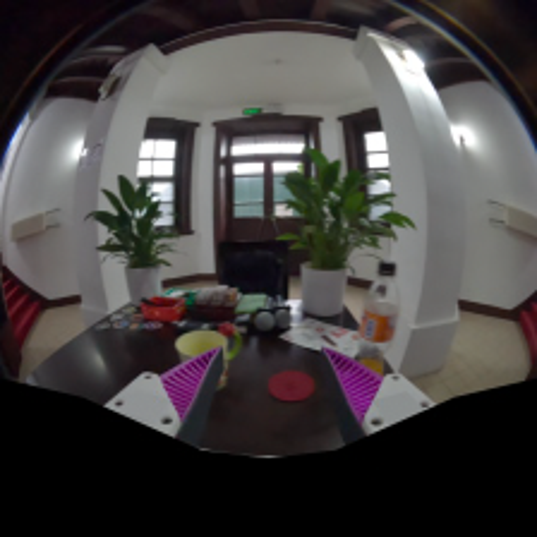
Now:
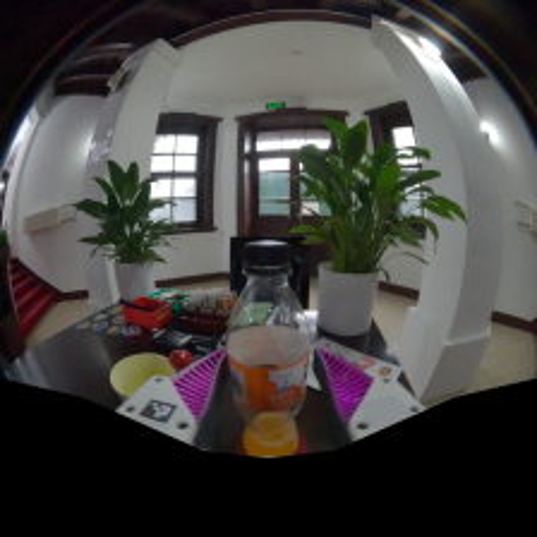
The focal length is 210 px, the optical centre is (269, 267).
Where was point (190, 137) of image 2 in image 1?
[168, 142]
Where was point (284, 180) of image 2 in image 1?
[257, 184]
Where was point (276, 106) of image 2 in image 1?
[253, 112]
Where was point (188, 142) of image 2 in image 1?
[166, 147]
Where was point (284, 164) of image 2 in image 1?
[258, 168]
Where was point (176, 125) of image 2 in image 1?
[155, 130]
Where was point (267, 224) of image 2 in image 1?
[242, 226]
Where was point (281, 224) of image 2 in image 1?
[255, 226]
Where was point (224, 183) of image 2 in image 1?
[200, 187]
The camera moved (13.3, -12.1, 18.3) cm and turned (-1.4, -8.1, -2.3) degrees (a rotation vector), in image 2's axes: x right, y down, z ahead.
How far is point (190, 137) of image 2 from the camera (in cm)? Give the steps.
In image 1: (168, 142)
Lens distortion: too large to triangulate
Estimated depth ≈ 365.5 cm
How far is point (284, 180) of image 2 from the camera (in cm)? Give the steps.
In image 1: (257, 184)
Lens distortion: small
With the camera's turn undone = (257, 184) rotated by (1.4, 8.1, 2.3) degrees = (290, 178)
Parallax in x = 290 - 284 = 6 px, too small to triangulate
Estimated depth ≈ 415.2 cm
